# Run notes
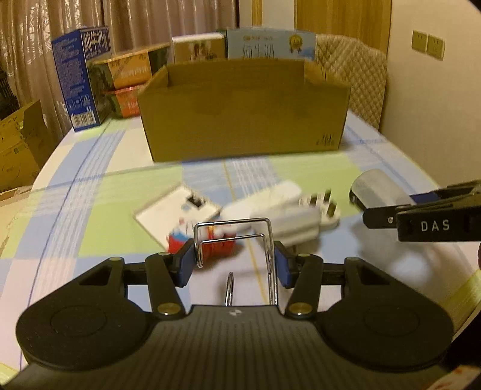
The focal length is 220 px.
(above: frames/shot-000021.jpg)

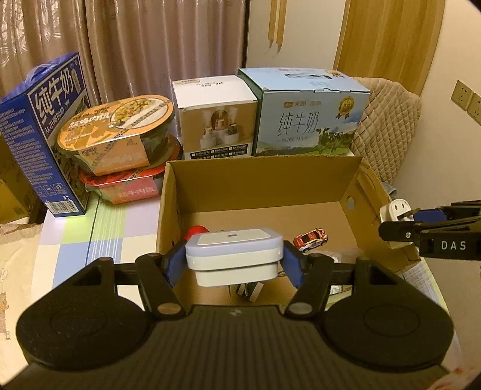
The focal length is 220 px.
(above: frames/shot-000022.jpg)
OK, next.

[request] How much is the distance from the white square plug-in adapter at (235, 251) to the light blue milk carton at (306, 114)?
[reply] 353 millimetres
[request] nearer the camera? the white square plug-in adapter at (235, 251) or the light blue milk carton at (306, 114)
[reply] the white square plug-in adapter
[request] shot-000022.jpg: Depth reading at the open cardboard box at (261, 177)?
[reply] 362 millimetres
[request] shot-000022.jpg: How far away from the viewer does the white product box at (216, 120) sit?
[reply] 357 millimetres
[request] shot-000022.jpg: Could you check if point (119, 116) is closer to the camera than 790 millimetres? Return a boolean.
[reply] true
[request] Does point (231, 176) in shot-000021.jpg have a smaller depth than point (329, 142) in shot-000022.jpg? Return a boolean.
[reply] true
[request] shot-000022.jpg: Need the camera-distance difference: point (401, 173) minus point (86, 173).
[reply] 477 millimetres
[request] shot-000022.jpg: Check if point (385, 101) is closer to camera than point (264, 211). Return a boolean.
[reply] false
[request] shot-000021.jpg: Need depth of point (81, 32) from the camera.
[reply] 341 millimetres
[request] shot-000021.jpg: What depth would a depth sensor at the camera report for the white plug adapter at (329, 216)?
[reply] 244 millimetres
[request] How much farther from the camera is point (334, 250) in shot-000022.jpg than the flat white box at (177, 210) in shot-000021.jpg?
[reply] 82 millimetres
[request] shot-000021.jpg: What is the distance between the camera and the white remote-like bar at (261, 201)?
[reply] 278 millimetres
